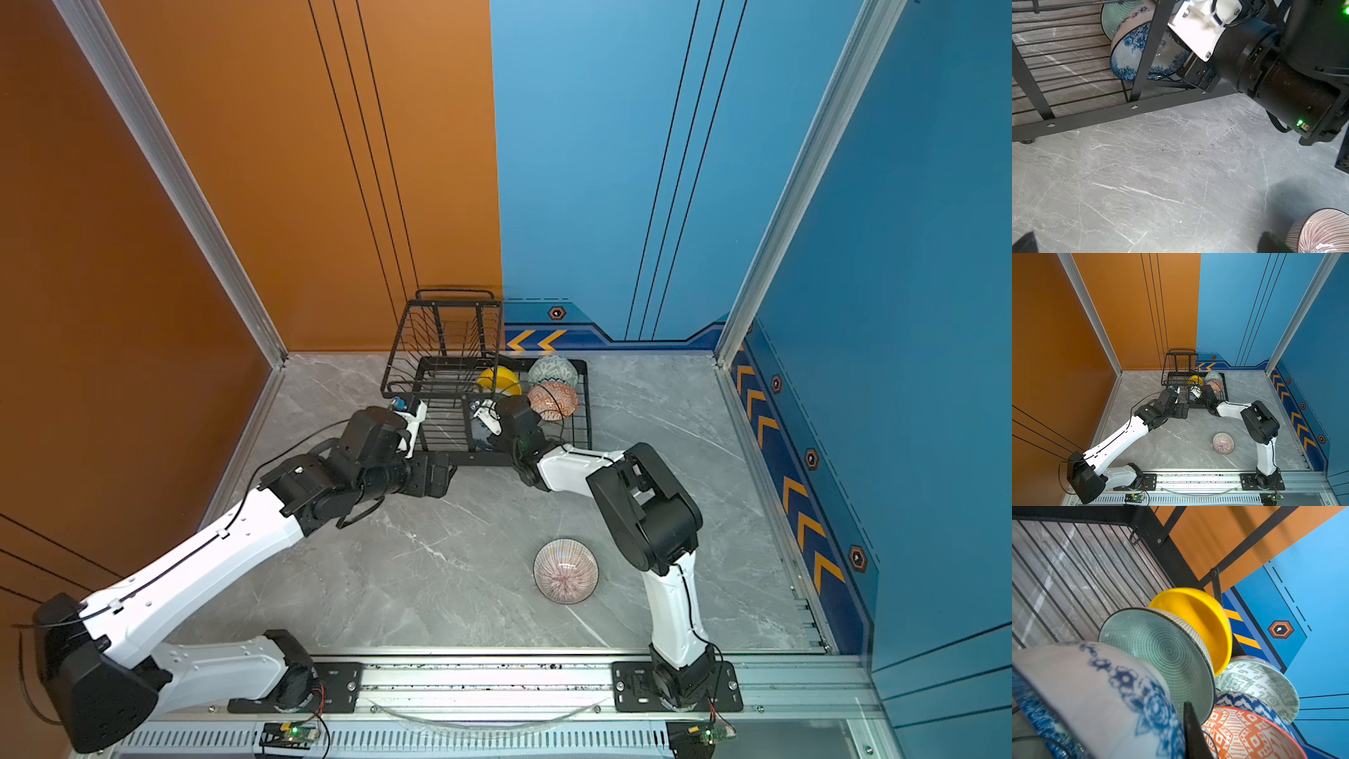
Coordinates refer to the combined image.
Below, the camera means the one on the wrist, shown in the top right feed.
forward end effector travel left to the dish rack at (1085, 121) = 180 millimeters.
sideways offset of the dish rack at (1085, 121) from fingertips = 73 millimeters left.
